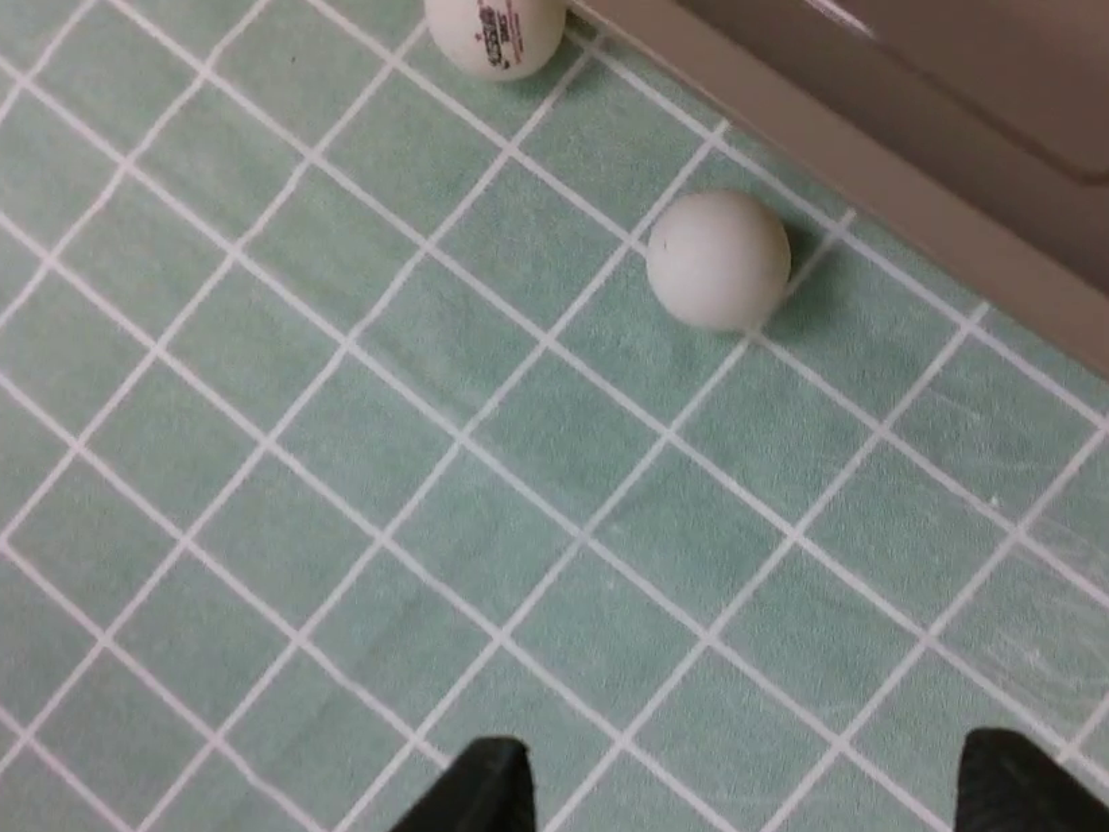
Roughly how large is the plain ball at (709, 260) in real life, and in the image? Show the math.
Physical size ≈ 3.9 cm
Edges: (647, 260), (790, 260)
Size in pixels = 790 - 647 = 143 px
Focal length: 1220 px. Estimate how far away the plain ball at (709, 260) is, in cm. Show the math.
Distance from the camera = focal length · physical size / size in pixels = 1220 · 3.9 / 143 = 33.3 cm
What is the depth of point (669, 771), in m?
0.349
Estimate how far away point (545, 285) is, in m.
0.367
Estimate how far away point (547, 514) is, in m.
0.360
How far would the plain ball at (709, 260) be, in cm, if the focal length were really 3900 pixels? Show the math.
Distance from the camera = focal length · physical size / size in pixels = 3900 · 3.9 / 143 = 106.4 cm
